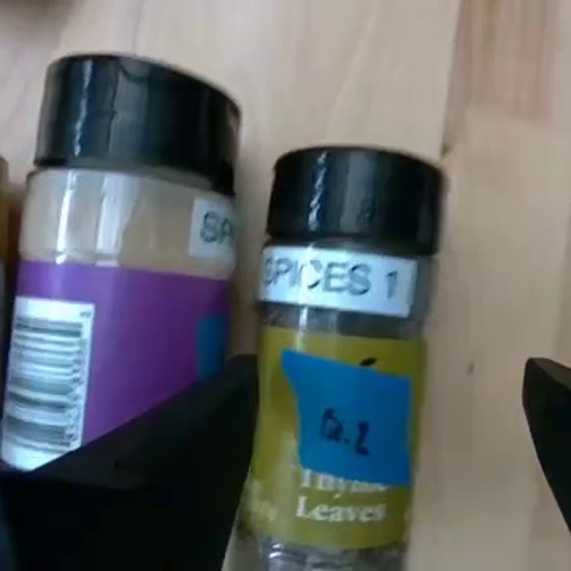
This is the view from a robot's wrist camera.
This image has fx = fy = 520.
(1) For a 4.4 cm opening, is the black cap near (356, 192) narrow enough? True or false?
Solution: true
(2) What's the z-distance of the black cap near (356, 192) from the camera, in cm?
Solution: about 11.6 cm
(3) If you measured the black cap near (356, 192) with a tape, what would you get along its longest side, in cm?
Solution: about 4.0 cm
